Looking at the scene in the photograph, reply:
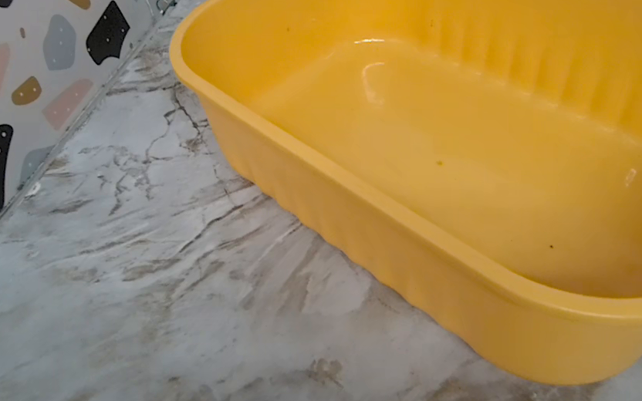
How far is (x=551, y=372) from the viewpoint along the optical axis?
0.168 metres

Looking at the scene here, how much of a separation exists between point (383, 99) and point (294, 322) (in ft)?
0.475

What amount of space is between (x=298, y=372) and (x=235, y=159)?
0.344 feet

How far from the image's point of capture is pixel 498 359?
0.583 feet

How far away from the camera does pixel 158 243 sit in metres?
0.249

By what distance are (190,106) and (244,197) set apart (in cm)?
9.0

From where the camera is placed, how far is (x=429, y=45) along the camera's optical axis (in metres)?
0.317

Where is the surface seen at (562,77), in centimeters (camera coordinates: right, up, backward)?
(12.4, 5.8, -26.7)

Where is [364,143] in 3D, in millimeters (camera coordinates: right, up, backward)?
(23, 28, -279)

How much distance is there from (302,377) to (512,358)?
76 millimetres

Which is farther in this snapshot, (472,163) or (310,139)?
(310,139)

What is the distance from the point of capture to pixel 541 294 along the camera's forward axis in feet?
0.447

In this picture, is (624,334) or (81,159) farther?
(81,159)

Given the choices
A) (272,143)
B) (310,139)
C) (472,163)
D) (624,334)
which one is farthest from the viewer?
(310,139)

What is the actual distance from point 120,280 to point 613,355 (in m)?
0.197

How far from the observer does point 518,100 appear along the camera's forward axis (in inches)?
11.27

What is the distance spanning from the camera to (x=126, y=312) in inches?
8.82

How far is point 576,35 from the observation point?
0.252 m

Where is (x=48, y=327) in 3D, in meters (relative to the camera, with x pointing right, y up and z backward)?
(-0.117, -0.052, -0.223)

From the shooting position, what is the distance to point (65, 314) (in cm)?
22.7

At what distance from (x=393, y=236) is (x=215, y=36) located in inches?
5.75

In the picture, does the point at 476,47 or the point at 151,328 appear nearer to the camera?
the point at 151,328

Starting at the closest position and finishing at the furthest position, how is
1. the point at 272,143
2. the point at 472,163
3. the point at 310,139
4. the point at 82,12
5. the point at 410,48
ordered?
the point at 272,143
the point at 472,163
the point at 310,139
the point at 410,48
the point at 82,12
